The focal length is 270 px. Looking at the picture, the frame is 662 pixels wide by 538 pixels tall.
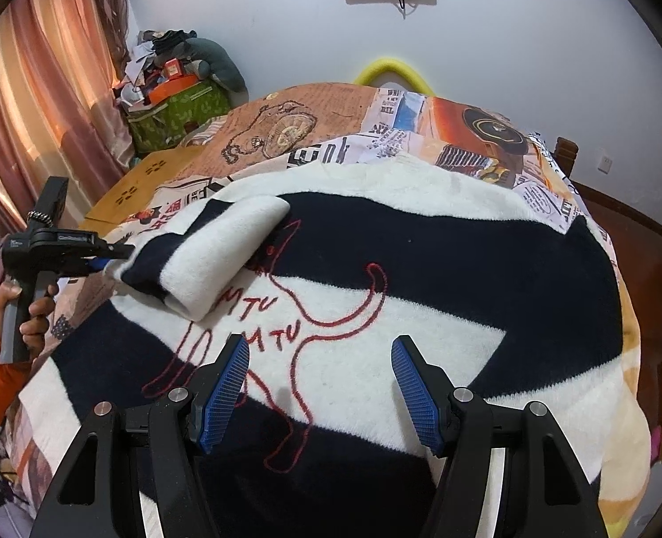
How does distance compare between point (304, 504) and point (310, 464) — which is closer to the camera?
point (304, 504)

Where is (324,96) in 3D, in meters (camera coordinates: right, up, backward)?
(-0.011, 0.429, -0.585)

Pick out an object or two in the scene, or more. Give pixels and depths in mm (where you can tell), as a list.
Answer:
- newspaper-print cover (309, 113): 537 mm
- black-and-white striped sweater (415, 255): 200 mm
- curtain (39, 91)

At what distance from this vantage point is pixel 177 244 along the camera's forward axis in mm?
216

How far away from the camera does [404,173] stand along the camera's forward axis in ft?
0.890

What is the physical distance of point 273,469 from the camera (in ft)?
0.383

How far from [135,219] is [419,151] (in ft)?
1.569

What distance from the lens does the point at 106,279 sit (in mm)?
275

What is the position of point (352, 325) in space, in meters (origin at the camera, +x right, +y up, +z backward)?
(0.015, -0.038, -0.182)

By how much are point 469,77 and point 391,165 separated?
1164 mm

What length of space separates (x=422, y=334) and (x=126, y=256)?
0.321 m

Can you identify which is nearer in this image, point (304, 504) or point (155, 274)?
point (304, 504)

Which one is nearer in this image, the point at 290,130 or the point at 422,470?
the point at 422,470

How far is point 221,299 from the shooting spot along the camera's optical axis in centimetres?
21.6

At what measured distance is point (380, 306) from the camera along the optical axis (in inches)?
7.27

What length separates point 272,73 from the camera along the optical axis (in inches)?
48.96

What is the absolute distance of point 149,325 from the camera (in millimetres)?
199

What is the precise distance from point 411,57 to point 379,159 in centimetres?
110.6
